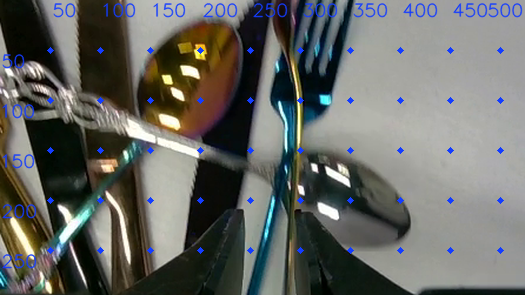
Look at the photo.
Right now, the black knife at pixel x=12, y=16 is 123 mm from the gripper tips.
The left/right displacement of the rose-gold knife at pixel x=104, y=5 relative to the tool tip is 62 mm left.
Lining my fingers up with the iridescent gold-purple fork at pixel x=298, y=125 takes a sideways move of 12 mm right.
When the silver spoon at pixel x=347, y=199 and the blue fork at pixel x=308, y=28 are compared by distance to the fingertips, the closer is the silver spoon.
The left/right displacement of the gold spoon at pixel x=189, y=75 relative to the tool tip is 28 mm left.
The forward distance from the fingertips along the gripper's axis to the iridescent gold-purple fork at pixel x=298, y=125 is 46 mm.
